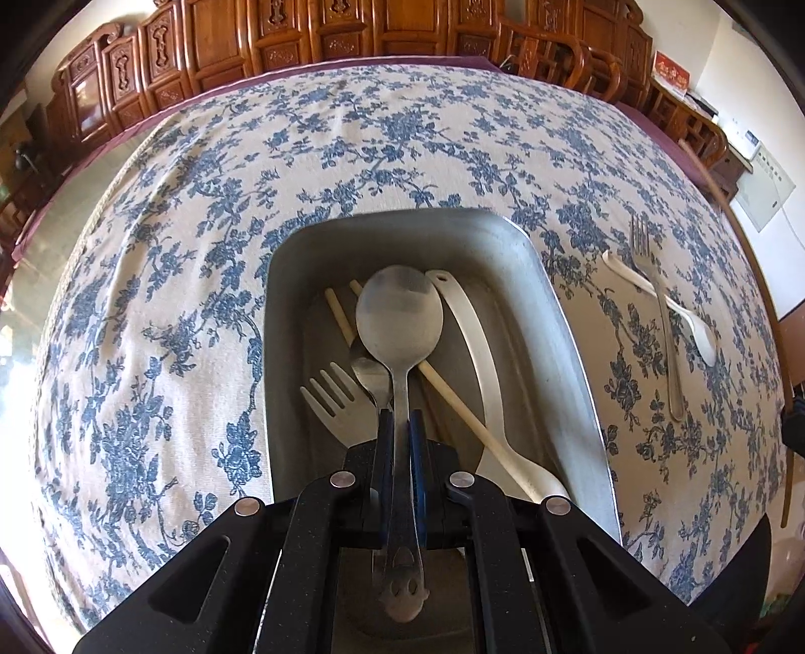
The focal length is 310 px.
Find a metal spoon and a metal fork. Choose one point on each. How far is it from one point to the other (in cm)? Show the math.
Metal spoon: at (398, 314), depth ~ 14.6 cm
Metal fork: at (350, 418), depth ~ 14.0 cm
Gap across the image ~ 5.4 cm
Depth gap = 14.6 - 14.0 = 0.6 cm
Distance = sqrt(gap across the image**2 + depth gap**2) = sqrt(5.4**2 + 0.6**2) = 5.4 cm
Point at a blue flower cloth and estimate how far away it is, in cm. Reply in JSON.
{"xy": [149, 434], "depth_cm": 13.8}
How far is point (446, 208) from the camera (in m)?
0.141
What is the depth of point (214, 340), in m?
0.166
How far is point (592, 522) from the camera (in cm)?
5.5
